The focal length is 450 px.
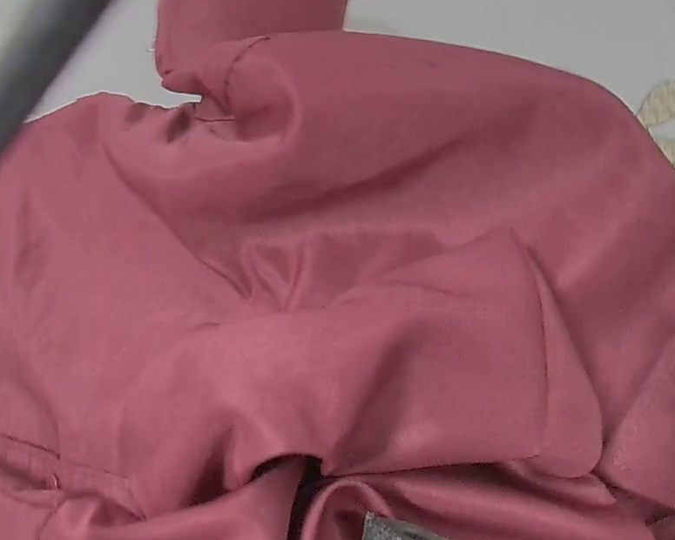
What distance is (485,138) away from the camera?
5.86 inches

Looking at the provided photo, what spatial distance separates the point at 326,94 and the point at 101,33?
13.45 inches

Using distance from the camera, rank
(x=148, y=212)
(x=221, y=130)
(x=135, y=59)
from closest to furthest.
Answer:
(x=221, y=130)
(x=148, y=212)
(x=135, y=59)

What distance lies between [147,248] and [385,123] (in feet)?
0.43

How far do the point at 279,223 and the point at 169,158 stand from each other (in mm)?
56

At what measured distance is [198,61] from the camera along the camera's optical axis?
0.567ft

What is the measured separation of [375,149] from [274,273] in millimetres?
63

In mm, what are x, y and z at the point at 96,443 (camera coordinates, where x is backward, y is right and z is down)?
(-159, -96, 73)

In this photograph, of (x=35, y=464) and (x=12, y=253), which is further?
(x=12, y=253)

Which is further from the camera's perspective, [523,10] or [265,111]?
[523,10]

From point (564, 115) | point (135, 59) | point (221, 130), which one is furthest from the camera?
point (135, 59)

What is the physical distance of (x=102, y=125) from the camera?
0.743 ft

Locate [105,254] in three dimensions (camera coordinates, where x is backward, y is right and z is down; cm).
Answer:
(-21.5, -11.9, -1.0)

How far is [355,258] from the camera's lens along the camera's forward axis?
171mm

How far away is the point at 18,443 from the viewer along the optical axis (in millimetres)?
171

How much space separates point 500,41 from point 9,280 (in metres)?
0.30

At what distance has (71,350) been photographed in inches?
7.07

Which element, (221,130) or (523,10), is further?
(523,10)

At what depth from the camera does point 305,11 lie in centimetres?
17.9

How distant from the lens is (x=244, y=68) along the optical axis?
159mm

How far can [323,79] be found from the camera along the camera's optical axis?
148 mm

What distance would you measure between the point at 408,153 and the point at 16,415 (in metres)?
0.21

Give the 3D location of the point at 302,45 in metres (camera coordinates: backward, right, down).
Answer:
(-0.154, -0.008, -0.078)
